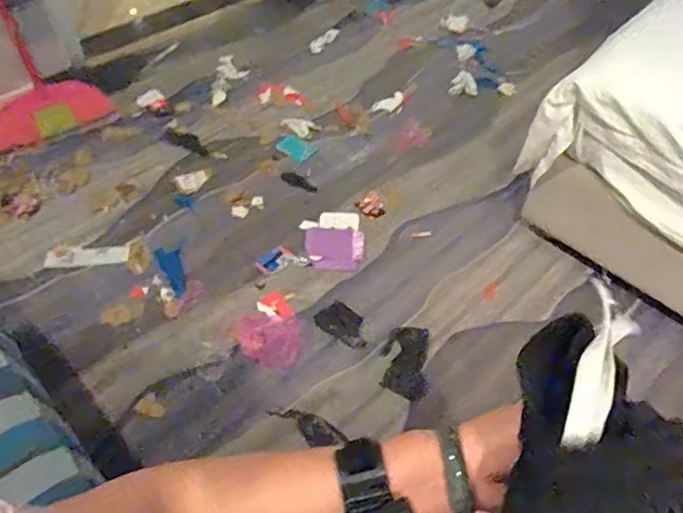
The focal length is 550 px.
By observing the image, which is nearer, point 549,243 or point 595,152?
point 595,152

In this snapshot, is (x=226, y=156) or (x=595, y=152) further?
(x=226, y=156)

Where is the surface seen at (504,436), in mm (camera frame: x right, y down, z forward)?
(115, 128, 390)

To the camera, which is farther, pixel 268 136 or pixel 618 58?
pixel 268 136

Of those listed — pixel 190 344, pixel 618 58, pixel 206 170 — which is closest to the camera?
pixel 618 58

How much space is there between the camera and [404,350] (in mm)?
1170

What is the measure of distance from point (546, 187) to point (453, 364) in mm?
454

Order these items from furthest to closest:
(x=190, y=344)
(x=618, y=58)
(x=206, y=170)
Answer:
1. (x=206, y=170)
2. (x=190, y=344)
3. (x=618, y=58)

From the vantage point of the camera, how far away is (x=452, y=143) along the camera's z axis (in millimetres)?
1660

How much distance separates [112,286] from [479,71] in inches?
52.63

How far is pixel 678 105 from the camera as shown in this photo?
99.0cm

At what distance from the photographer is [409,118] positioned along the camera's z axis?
1.682m

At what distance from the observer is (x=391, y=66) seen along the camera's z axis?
188.9cm

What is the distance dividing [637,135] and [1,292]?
136.4cm

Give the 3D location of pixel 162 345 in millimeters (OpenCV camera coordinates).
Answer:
(-385, 191, 1179)

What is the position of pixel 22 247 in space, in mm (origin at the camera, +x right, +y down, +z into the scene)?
(-826, -25, 1424)

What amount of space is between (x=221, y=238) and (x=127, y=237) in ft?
0.728

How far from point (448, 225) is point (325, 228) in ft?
1.022

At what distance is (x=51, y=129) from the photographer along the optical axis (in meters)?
1.526

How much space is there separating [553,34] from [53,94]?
170.1 cm

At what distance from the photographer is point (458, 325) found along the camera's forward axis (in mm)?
1204

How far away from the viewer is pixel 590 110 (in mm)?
1074

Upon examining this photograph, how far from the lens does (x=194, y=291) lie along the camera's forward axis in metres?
1.255
